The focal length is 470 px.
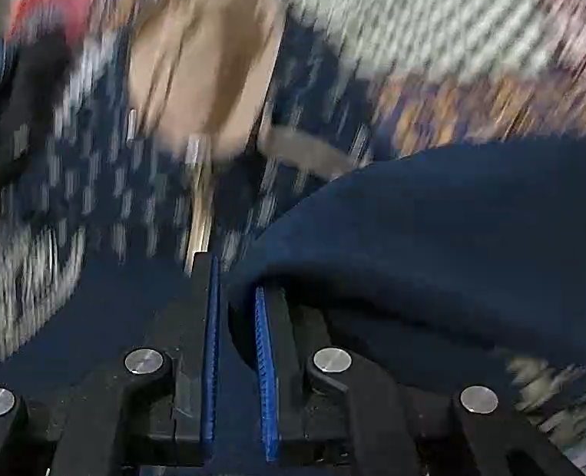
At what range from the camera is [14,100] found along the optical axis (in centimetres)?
42.1

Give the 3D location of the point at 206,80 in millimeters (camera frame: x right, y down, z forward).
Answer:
(-61, -112, 321)

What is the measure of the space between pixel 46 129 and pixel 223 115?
22.1 cm

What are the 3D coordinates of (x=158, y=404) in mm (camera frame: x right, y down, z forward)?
(-22, 30, 77)

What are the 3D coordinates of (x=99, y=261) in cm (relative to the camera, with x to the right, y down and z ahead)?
(-14.0, 2.0, 32.8)

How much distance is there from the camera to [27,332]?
31.3cm

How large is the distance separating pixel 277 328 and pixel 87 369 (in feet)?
0.782

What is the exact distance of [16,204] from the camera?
336 millimetres

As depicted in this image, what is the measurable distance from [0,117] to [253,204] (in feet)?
1.028

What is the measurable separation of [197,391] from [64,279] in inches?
11.68

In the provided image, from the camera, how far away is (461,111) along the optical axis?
32.0cm

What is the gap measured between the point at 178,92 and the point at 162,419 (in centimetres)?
29.2

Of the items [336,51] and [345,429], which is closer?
[345,429]

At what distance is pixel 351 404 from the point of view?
0.243 feet

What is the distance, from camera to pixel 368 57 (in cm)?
36.8

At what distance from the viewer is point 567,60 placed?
1.088ft

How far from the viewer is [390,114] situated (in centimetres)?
32.7

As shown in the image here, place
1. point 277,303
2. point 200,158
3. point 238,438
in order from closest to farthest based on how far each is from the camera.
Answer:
point 277,303 → point 238,438 → point 200,158

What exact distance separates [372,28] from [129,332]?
1.026 feet

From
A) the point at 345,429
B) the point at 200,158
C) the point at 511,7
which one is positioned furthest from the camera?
the point at 511,7

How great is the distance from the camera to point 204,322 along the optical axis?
97 millimetres

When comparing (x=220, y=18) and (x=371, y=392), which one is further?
(x=220, y=18)

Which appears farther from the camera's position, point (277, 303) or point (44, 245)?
point (44, 245)
